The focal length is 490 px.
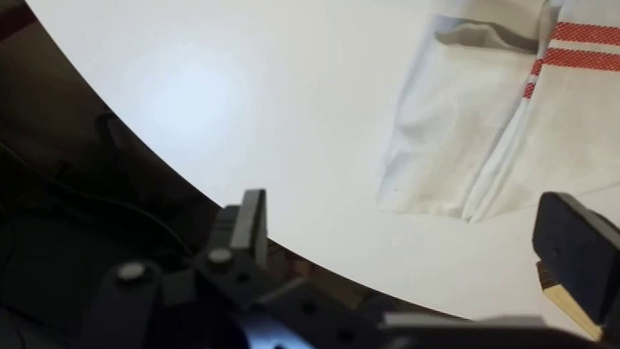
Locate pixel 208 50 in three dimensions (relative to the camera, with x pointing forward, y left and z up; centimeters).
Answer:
(36.2, 7.6, 9.2)

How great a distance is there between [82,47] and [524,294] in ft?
1.49

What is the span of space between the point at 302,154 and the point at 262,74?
0.267 feet

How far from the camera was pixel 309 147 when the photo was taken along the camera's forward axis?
407 mm

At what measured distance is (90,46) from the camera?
0.39m

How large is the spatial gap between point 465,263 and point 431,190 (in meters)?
0.13

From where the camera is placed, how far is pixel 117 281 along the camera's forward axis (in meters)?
0.10

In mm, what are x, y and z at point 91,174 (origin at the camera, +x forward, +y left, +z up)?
(1679, 745, 0)

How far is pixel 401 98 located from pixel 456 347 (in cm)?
28.2

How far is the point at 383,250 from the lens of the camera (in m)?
0.48

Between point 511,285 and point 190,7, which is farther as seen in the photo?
point 511,285

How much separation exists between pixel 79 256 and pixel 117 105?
0.86 metres

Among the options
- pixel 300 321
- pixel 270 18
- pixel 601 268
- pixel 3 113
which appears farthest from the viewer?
pixel 3 113

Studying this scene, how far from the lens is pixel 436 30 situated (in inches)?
12.43

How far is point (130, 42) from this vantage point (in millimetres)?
373

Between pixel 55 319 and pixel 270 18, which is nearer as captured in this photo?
pixel 270 18

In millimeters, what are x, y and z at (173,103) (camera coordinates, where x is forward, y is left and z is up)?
(406, 113, 59)

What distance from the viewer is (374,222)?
45.3cm

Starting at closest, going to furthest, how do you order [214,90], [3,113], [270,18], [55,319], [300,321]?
[300,321] < [270,18] < [214,90] < [55,319] < [3,113]

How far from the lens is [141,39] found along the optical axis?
369mm

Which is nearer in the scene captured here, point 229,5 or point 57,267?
point 229,5

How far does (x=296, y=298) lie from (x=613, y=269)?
84mm

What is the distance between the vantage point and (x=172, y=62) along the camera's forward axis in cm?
37.7
